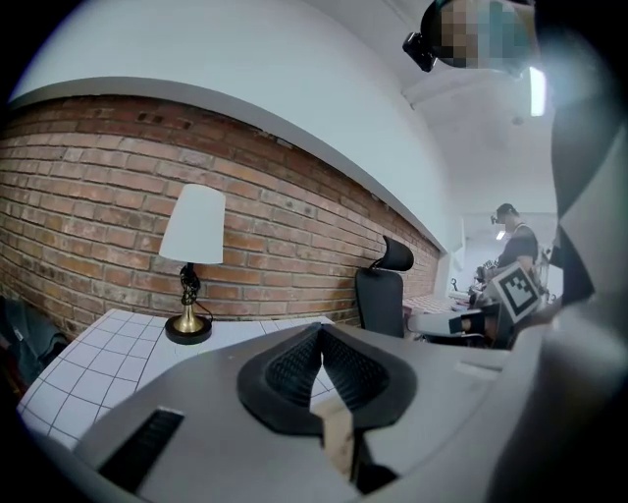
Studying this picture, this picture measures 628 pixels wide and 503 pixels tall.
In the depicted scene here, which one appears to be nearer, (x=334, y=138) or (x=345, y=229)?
(x=334, y=138)

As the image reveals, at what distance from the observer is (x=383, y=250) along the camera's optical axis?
96.2cm

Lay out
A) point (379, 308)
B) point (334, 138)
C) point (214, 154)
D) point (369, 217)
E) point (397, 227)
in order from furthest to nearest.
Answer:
1. point (397, 227)
2. point (369, 217)
3. point (379, 308)
4. point (334, 138)
5. point (214, 154)

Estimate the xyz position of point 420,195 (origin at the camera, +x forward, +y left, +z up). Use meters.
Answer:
(1.012, -0.842, 0.452)

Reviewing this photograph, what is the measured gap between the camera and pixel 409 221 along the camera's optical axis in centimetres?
108.0

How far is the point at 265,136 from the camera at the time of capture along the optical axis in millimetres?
479

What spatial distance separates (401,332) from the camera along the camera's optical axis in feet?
2.550

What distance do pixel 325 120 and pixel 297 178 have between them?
10.17 inches

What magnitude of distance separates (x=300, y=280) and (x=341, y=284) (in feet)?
0.815

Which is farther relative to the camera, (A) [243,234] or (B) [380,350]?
(A) [243,234]

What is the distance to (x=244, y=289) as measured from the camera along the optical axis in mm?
484

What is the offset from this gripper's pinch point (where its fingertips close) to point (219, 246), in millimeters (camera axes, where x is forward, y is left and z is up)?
(217, 245, 65)

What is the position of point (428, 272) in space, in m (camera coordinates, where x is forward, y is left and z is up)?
(1.680, -1.484, -0.286)

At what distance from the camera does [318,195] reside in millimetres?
637

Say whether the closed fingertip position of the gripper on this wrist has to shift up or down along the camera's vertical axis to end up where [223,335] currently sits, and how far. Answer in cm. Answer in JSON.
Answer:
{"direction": "down", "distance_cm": 18.8}

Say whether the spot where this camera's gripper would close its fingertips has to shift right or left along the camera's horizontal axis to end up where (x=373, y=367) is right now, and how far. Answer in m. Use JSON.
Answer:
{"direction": "right", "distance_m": 0.019}

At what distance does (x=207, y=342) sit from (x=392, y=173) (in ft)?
3.595

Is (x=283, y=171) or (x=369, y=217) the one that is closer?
(x=283, y=171)

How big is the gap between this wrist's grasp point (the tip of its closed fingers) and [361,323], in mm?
614

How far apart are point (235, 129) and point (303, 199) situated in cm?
38.5

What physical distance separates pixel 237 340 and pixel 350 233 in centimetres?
67.3

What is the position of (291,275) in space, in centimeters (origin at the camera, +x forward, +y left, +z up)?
(58.7, 9.6, -9.9)

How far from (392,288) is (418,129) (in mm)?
1646

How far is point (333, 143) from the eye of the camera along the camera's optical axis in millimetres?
491

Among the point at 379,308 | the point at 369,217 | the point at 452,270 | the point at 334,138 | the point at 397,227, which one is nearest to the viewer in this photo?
the point at 334,138

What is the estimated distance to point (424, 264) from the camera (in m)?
1.546

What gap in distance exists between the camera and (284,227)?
1.826 ft
